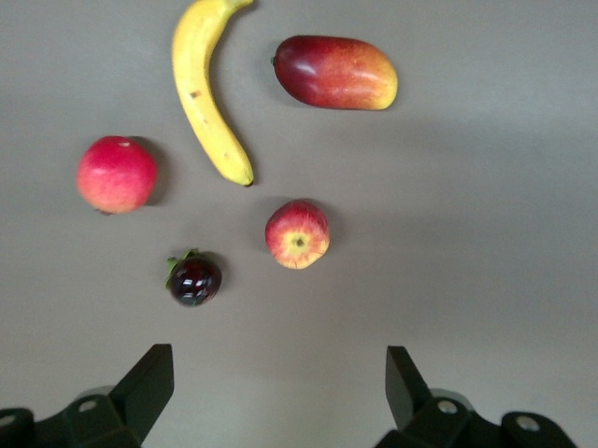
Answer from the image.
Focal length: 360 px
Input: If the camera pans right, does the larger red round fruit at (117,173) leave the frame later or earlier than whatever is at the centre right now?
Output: earlier
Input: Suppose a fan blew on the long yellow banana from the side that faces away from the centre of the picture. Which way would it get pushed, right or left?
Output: right
